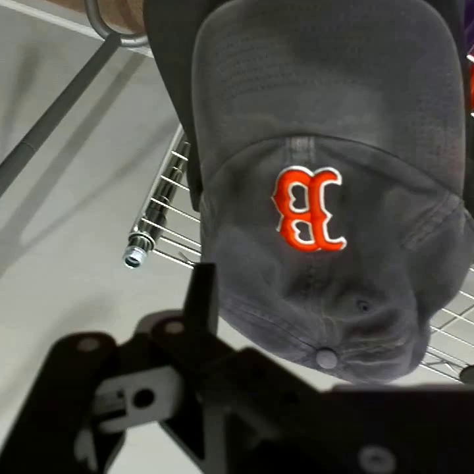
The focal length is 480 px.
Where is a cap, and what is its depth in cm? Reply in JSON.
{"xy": [341, 229], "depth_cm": 28.3}
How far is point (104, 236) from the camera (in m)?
0.86
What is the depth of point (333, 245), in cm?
28.7
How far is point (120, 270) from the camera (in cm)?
82.7
